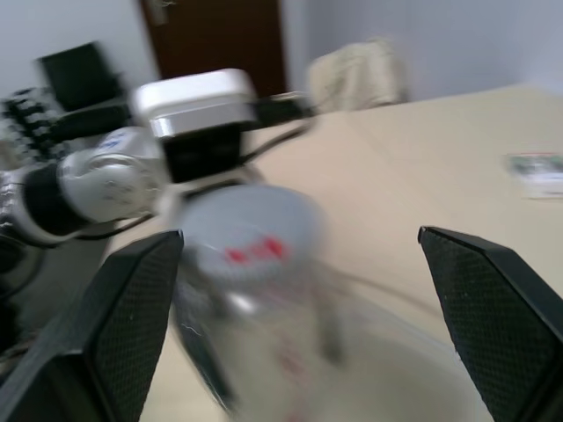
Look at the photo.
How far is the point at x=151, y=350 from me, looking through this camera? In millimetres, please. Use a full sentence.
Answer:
The point at x=151, y=350 lies at roughly 75 mm from the camera.
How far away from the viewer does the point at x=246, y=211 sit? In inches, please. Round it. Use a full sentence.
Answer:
From where the picture was taken, the point at x=246, y=211 is about 4 in away.
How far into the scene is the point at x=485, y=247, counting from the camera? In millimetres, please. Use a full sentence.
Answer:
Measured from the camera, the point at x=485, y=247 is 75 mm away.
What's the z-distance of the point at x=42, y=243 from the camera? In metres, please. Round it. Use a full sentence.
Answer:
The camera sees the point at x=42, y=243 at a depth of 0.27 m.
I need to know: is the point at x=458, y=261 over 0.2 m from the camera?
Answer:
no
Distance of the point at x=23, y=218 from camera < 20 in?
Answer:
yes
